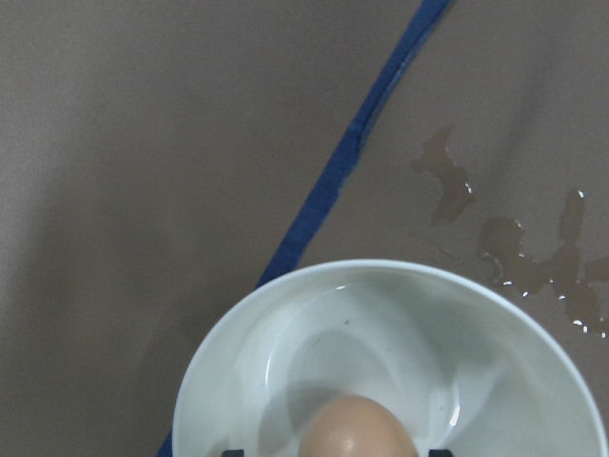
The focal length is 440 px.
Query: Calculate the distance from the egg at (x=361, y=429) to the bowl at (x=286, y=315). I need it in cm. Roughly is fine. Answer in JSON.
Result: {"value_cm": 5}
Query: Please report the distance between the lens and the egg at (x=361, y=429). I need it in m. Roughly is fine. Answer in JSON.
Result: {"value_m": 0.16}
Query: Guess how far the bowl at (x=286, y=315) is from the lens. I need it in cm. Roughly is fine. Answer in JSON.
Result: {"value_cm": 17}
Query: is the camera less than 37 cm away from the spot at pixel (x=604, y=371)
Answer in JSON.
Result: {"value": true}
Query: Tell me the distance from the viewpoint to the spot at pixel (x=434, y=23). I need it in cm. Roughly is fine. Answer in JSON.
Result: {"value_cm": 15}
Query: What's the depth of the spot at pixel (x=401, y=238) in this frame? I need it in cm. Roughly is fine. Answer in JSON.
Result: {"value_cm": 16}
